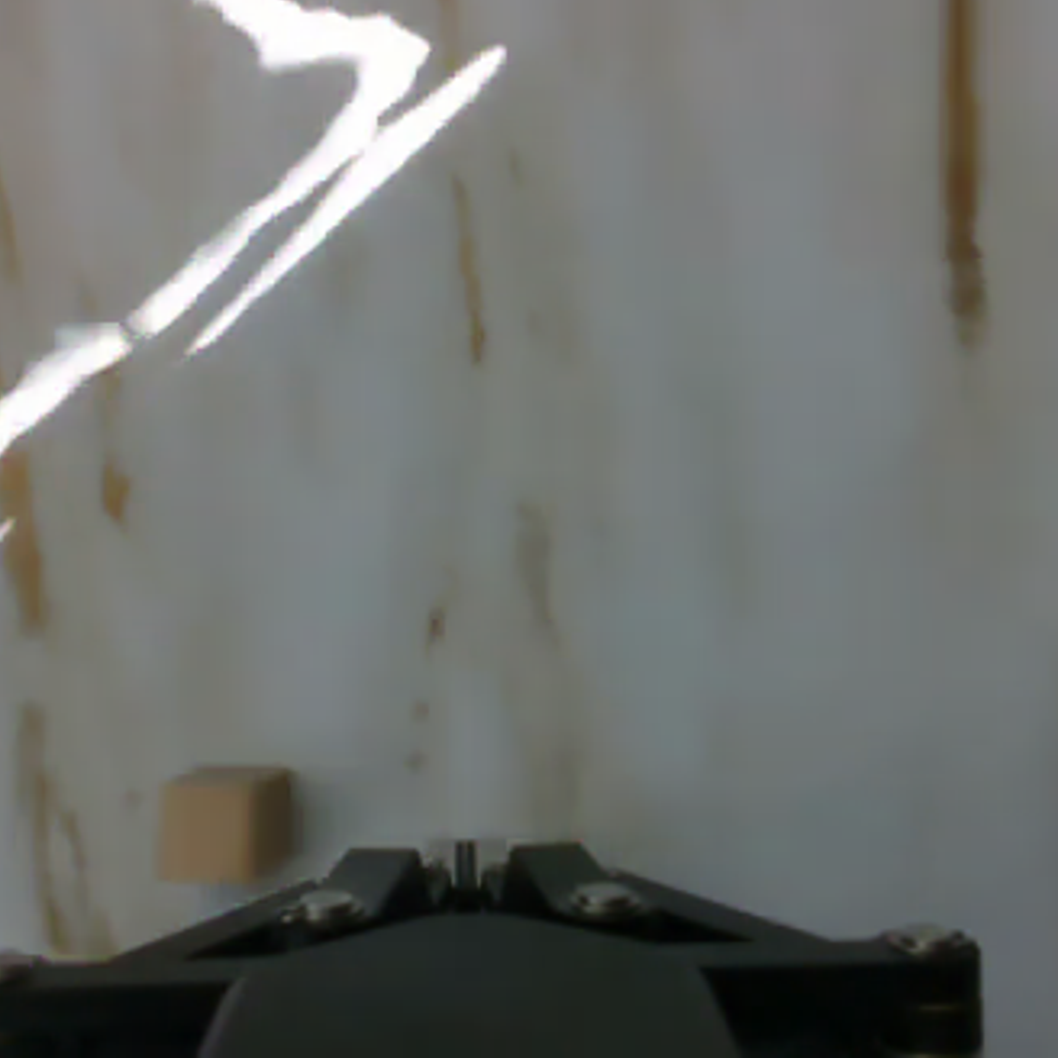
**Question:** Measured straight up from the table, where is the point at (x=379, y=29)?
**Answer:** 0.0 inches

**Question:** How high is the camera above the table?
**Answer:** 11.0 inches

